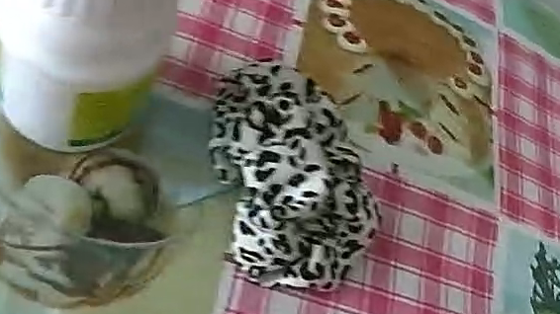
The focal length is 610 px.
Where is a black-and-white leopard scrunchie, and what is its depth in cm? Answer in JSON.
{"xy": [305, 210], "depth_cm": 20.3}
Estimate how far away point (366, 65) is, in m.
0.284
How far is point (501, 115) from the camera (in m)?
0.298
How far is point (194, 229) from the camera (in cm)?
22.6
